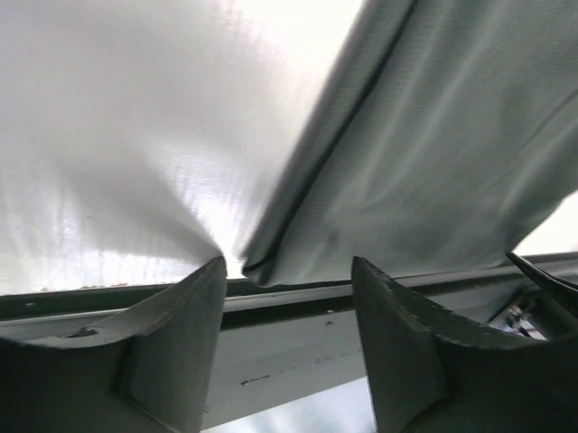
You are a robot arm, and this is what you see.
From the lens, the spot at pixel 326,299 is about 23 centimeters away.
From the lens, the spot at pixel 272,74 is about 10 centimeters away.
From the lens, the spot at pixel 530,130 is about 17 centimeters away.
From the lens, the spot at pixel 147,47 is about 8 centimeters away.
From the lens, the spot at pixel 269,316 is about 20 centimeters away.
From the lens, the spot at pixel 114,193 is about 10 centimeters away.
